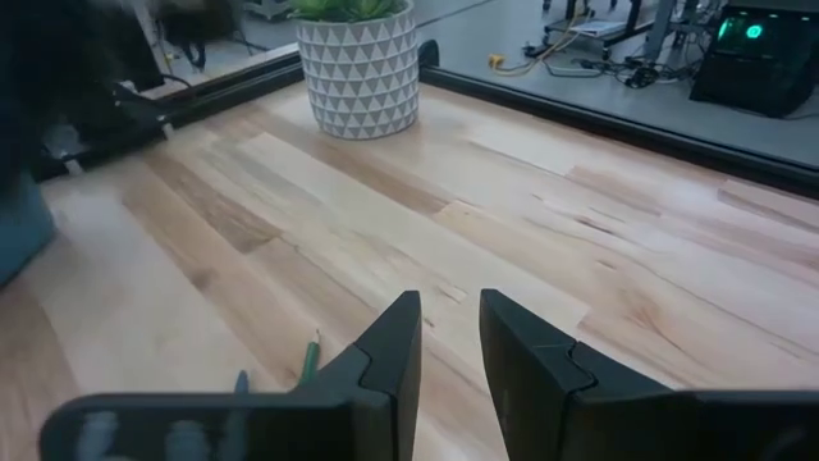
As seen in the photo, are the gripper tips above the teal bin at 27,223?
No.
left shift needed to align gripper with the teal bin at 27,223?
yes
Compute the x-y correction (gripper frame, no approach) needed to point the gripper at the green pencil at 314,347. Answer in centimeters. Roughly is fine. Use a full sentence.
The alignment correction needed for the green pencil at 314,347 in the gripper frame is 7 centimeters left and 11 centimeters down.
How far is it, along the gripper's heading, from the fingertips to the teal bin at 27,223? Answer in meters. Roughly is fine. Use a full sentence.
The gripper's remaining advance to be level with the teal bin at 27,223 is 0.23 meters.
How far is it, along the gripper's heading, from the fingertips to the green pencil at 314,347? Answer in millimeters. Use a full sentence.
The axial distance from the jaws to the green pencil at 314,347 is 129 millimeters.
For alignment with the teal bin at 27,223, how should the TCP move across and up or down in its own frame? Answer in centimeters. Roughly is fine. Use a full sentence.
To center the teal bin at 27,223 on the tool axis, the gripper moves 33 centimeters left and 6 centimeters down.
